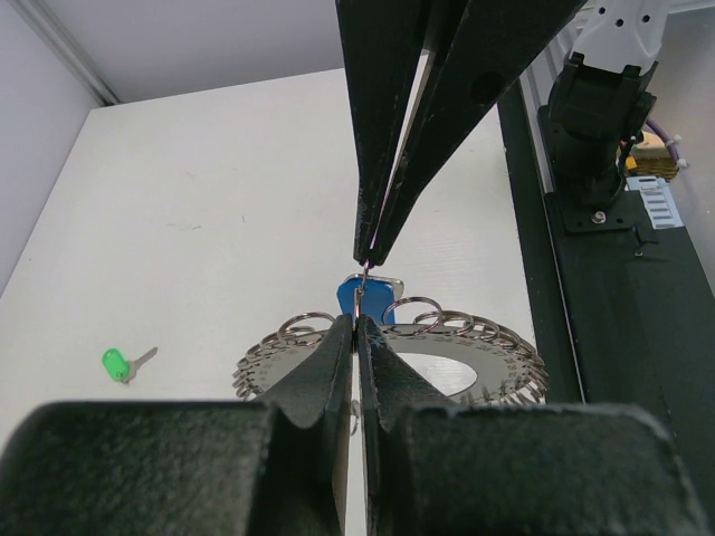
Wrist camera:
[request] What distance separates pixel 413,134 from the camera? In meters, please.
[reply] The depth is 0.121 m.
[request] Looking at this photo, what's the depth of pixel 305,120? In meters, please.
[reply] I'd estimate 0.657 m.
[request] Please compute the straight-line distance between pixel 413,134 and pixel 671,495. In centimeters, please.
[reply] Roughly 10.6 cm.
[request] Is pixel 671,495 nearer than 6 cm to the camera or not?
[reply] yes
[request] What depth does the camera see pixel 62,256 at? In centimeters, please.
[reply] 62.4 cm.
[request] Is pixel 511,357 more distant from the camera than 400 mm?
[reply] no
